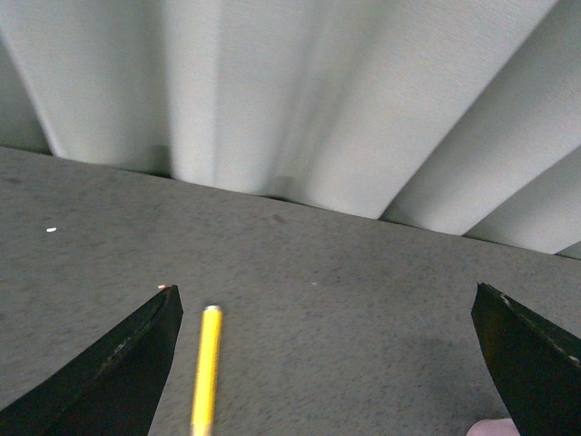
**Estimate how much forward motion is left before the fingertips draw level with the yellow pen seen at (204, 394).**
11.4 cm.

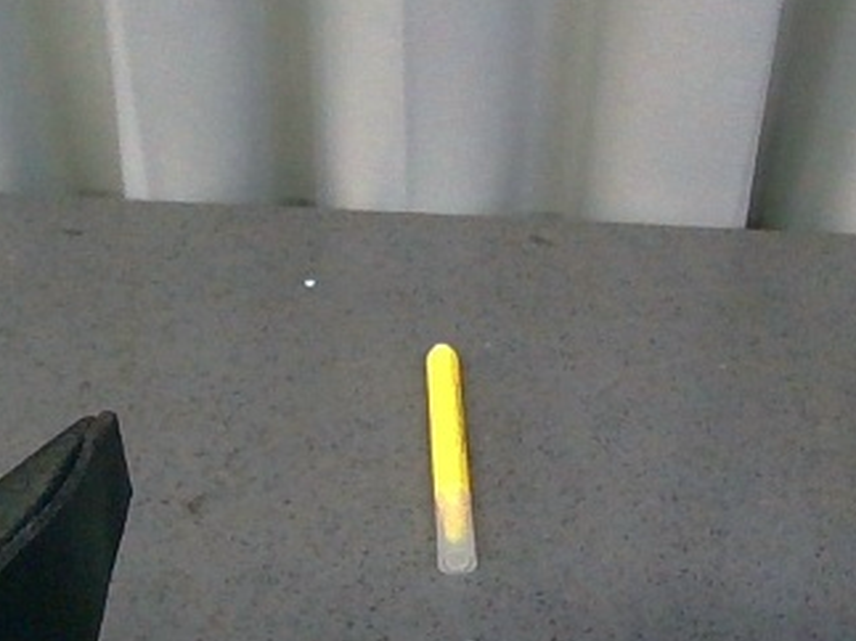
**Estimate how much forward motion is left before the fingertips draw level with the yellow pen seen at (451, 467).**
27.3 cm.

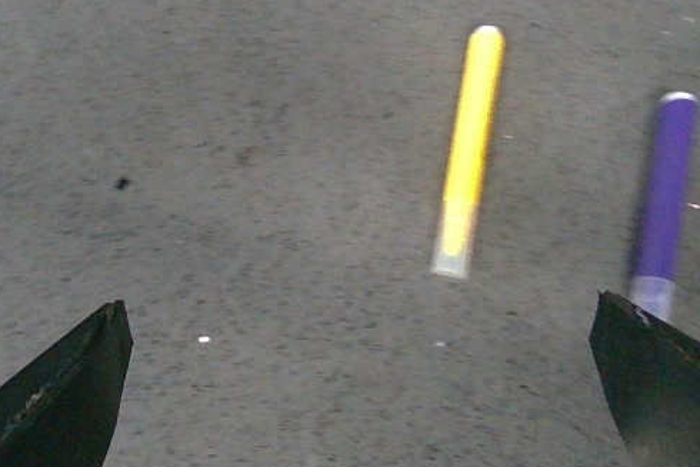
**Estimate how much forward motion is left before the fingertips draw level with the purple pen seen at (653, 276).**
11.9 cm.

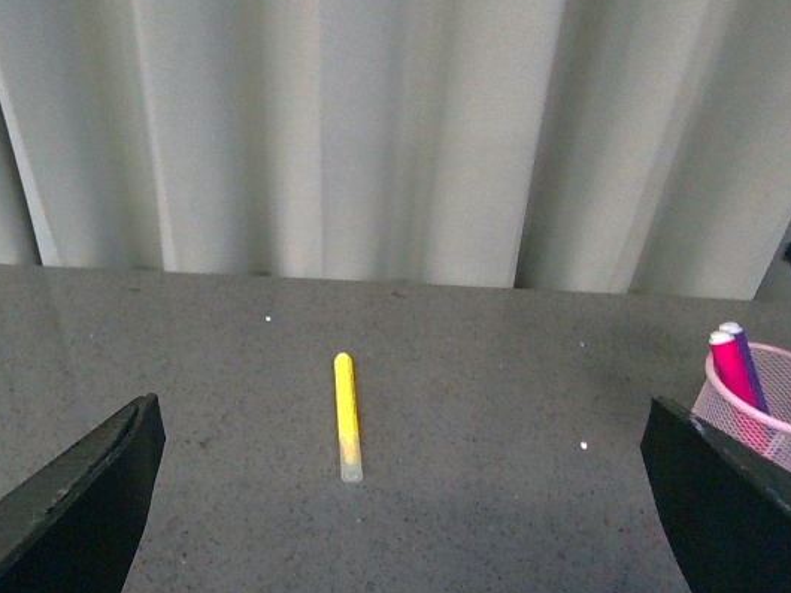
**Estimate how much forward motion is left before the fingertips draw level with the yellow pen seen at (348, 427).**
27.0 cm.

